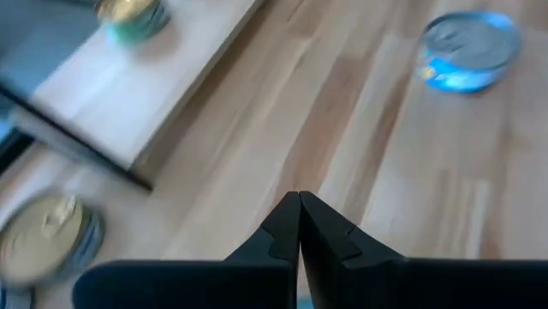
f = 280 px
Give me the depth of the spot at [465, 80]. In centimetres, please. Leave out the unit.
26.6
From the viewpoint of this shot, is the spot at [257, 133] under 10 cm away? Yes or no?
no
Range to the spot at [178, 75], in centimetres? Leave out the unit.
30.3
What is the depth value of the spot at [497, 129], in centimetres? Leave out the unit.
25.8
